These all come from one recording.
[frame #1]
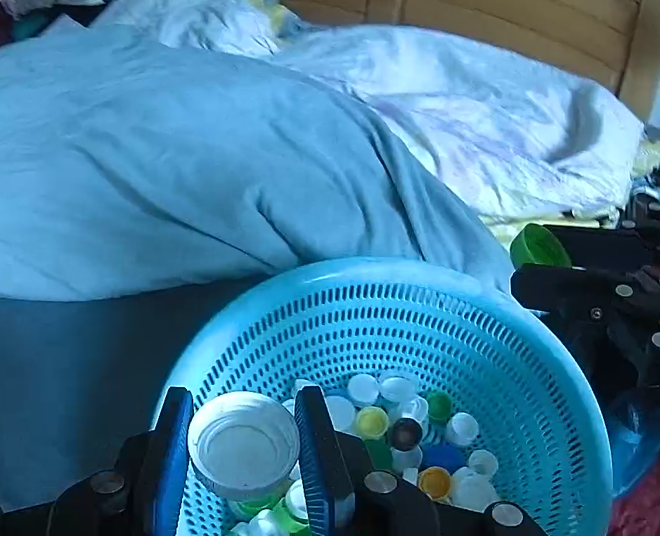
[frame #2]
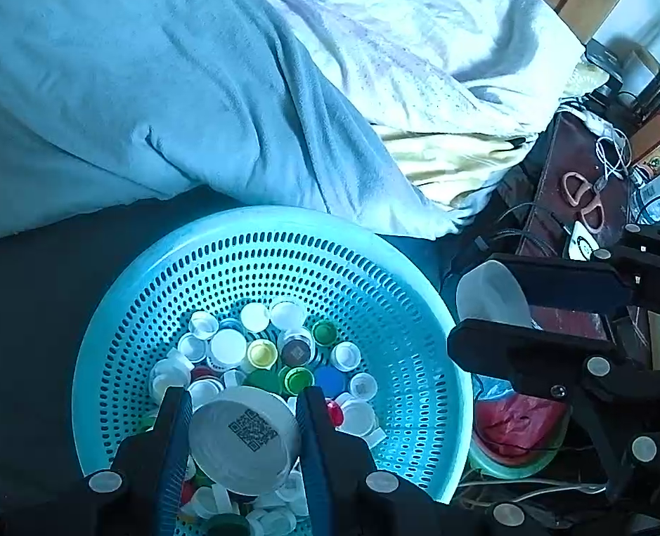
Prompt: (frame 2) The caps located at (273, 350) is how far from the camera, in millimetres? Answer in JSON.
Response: {"estimate_mm": 433}

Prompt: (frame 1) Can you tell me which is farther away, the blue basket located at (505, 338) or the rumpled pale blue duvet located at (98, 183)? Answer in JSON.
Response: {"estimate": "rumpled pale blue duvet"}

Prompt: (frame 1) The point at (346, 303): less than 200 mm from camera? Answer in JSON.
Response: {"estimate": false}

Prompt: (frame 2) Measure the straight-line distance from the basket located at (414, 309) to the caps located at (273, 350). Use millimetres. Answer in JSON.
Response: {"estimate_mm": 148}

